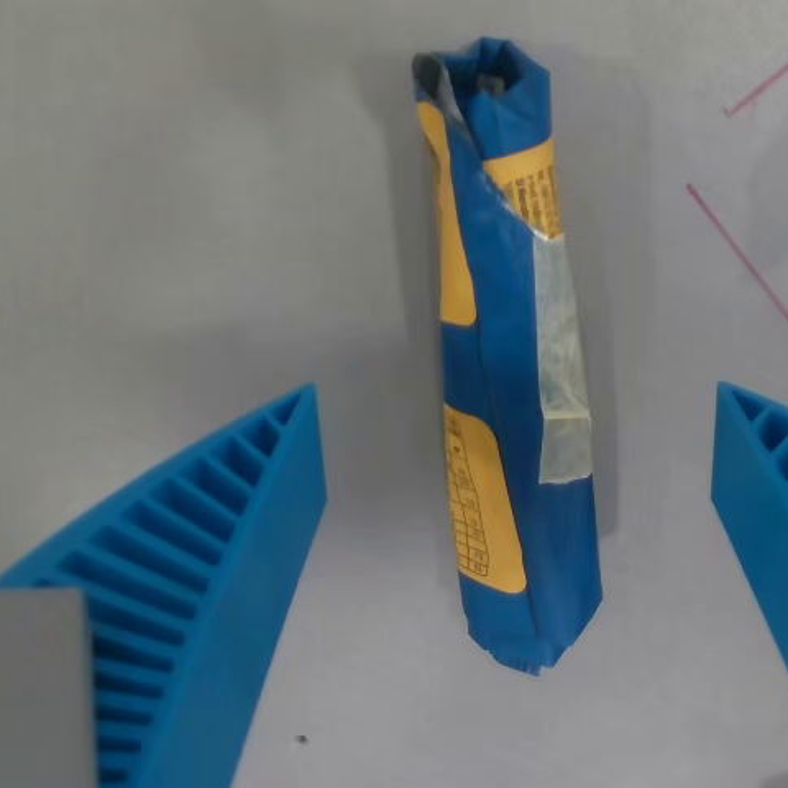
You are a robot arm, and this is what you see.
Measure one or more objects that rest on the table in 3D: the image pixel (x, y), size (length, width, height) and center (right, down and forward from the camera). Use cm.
rolled blue plastic wrapper: [517, 417]; [15.0, 3.4, 3.7]; [2.8, -0.2, 23.2] cm

